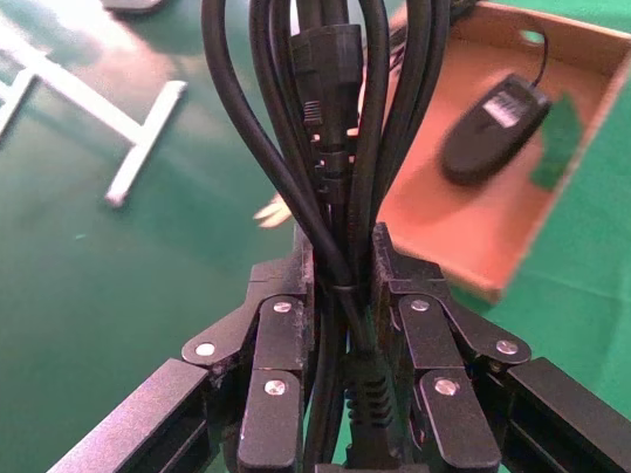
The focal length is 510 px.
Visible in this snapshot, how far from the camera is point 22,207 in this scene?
71.1 cm

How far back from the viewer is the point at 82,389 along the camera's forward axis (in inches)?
22.61

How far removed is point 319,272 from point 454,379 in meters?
0.060

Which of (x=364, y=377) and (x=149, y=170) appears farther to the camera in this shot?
(x=149, y=170)

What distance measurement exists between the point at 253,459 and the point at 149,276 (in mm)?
536

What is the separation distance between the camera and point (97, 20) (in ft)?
2.543

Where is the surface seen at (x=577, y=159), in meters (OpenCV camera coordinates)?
(0.221, -0.065, 0.429)

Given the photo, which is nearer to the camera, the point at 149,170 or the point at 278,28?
the point at 278,28

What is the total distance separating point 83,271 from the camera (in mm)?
627

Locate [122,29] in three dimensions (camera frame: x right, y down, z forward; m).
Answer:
(-0.285, -0.304, 0.745)

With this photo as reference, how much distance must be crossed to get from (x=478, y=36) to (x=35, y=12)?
746mm

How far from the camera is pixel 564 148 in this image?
43.8 centimetres

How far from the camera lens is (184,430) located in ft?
0.312

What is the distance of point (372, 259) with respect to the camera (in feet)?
0.477

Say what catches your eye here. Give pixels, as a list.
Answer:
- power cord (330, 91)

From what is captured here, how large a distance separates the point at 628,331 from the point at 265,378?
15.12 inches

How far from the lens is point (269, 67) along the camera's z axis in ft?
0.448

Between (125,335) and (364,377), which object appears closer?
(364,377)
